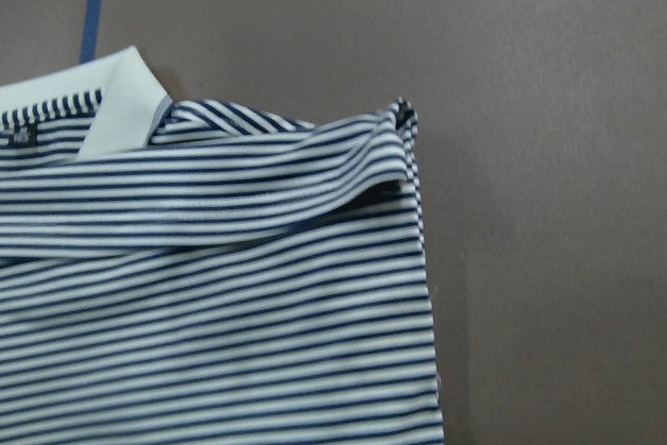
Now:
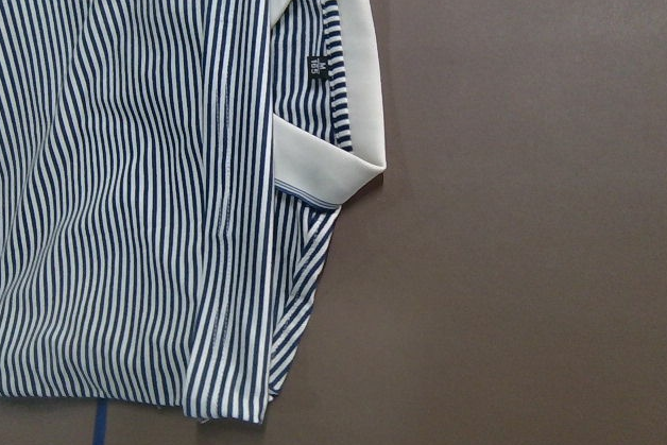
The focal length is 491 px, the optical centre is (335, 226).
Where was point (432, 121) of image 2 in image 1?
out of view
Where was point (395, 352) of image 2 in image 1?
out of view
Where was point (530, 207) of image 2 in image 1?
out of view
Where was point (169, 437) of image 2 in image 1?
out of view
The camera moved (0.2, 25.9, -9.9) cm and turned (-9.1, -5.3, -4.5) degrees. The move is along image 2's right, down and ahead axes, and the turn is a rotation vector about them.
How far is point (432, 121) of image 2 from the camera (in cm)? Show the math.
Same point in image 1: out of view, so can't triangulate
Estimated depth ~ 29.3 cm
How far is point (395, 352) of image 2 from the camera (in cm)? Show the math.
Same point in image 1: out of view, so can't triangulate
Estimated depth ~ 28.9 cm
